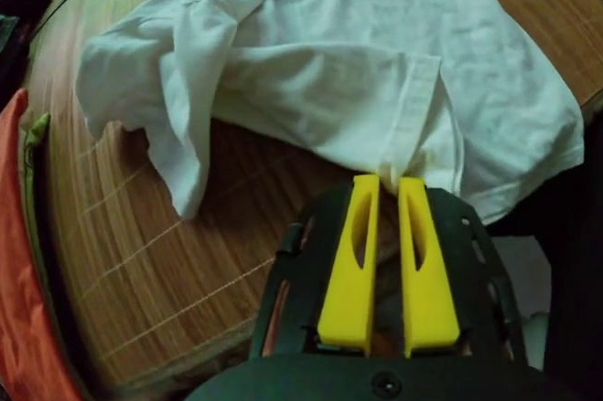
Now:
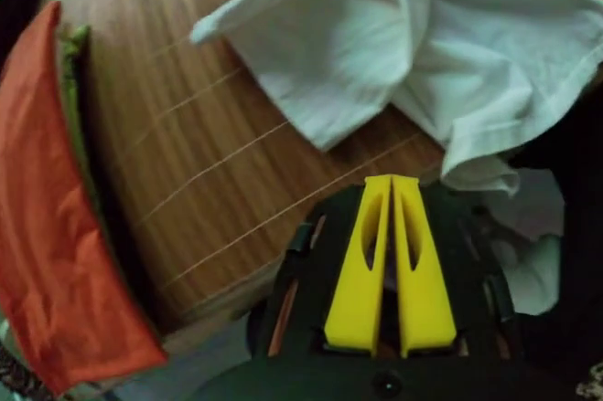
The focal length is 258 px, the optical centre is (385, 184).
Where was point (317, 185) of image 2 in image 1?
[194, 299]
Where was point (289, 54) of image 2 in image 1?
[167, 160]
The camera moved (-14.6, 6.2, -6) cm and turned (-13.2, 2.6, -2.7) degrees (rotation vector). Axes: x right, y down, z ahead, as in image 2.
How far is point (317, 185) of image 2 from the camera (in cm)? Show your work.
Same point in image 1: (194, 299)
Lens distortion: too large to triangulate
Depth by eye ≈ 29.0 cm
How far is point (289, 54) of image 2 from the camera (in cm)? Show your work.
Same point in image 1: (167, 160)
Lens distortion: too large to triangulate
Depth by eye ≈ 26.8 cm
